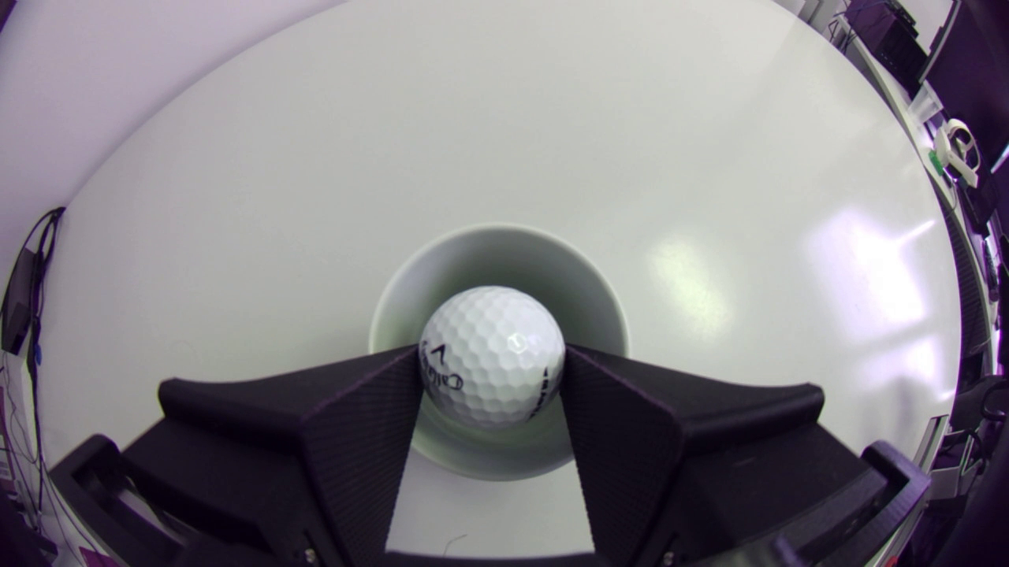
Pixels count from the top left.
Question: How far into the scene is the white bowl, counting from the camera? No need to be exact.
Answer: 15 cm

